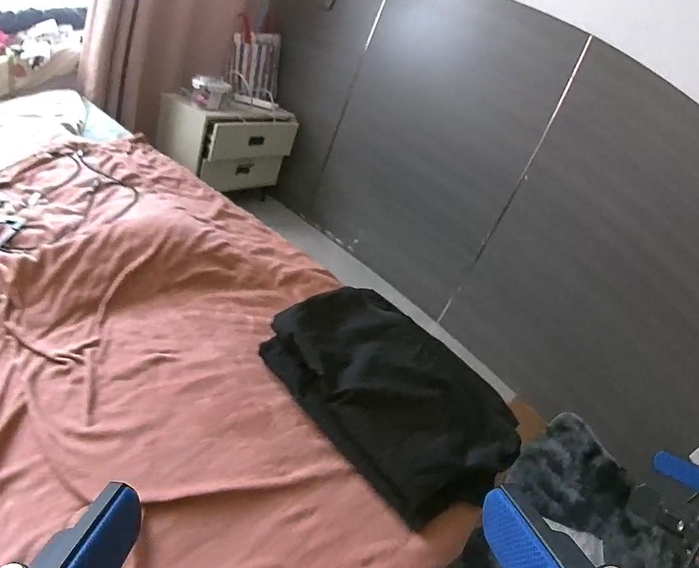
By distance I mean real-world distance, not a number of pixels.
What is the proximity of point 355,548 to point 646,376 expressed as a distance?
115.3 cm

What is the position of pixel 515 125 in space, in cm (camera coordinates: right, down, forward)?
(50.4, -49.5, 111.5)

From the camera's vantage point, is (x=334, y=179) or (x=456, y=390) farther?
(x=334, y=179)

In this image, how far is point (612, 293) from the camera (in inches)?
41.42

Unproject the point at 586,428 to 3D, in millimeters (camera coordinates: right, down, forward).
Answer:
(814, 438, 1154)

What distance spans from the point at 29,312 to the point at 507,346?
132.3cm

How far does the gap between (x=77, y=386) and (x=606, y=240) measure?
1.27 meters

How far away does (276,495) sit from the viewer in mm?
345

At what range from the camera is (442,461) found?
0.41 m

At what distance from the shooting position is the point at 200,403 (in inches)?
15.70

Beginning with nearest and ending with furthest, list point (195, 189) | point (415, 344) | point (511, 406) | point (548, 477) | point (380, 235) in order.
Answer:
point (415, 344)
point (195, 189)
point (548, 477)
point (511, 406)
point (380, 235)

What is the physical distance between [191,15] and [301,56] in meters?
0.46

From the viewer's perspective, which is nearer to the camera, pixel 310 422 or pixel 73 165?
pixel 310 422

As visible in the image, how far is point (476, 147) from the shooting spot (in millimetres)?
1211

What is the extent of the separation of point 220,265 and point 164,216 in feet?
0.41

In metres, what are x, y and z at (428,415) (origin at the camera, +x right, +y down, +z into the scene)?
(0.092, 0.147, 0.443)

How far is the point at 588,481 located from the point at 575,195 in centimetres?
88.2

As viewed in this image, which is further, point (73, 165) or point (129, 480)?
point (73, 165)

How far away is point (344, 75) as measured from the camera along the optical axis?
54.87 inches

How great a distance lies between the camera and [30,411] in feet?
1.02

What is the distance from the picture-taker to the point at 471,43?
3.613 feet

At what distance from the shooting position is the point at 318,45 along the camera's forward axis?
4.619 feet

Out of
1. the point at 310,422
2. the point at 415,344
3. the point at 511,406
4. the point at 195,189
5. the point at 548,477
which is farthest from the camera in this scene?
the point at 511,406
